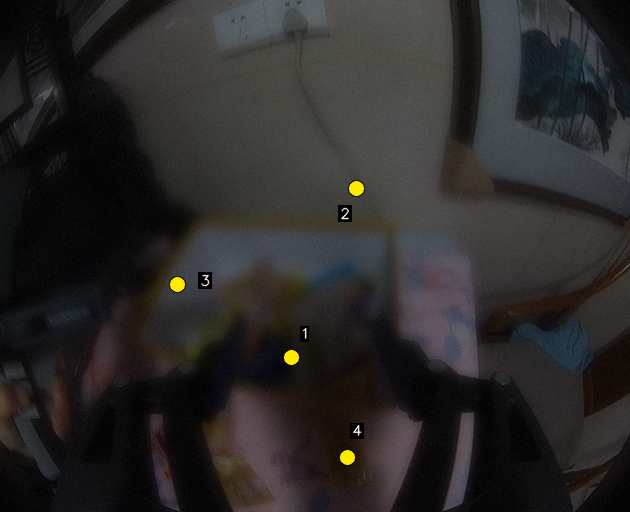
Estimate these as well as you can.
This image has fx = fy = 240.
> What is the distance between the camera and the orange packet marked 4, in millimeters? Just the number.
204
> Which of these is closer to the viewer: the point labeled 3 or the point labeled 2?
point labeled 3
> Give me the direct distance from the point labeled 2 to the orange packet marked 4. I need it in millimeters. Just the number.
415
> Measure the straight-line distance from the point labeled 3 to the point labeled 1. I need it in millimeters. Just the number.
210
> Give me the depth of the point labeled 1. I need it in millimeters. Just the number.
298
